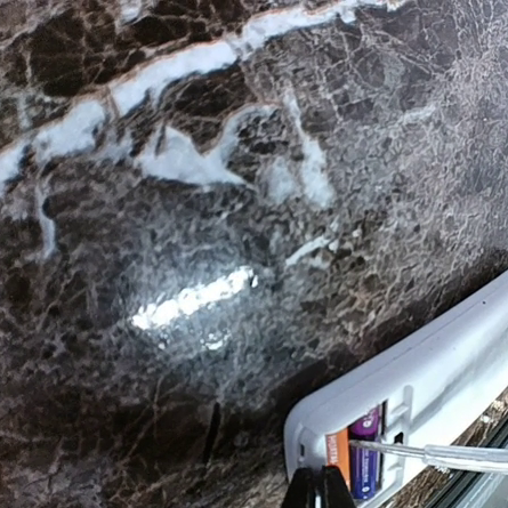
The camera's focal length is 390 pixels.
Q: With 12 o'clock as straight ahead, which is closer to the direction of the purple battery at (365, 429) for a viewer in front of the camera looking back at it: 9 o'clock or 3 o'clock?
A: 9 o'clock
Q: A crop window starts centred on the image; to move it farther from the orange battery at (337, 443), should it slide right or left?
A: left
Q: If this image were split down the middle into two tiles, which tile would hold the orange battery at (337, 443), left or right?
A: right
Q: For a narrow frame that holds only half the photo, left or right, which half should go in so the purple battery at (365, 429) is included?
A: right
